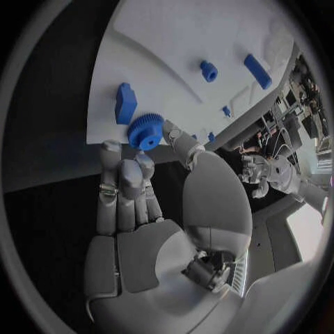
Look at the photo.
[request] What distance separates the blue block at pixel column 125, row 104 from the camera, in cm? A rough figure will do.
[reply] roughly 6 centimeters
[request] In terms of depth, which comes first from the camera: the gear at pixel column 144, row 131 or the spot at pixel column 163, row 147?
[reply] the gear at pixel column 144, row 131
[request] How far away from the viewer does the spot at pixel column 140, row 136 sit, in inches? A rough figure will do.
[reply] roughly 5 inches
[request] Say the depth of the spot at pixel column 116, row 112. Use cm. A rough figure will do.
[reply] roughly 7 centimeters
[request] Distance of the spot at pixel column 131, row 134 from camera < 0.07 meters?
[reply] no
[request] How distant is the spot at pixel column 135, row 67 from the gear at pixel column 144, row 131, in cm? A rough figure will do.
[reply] roughly 7 centimeters
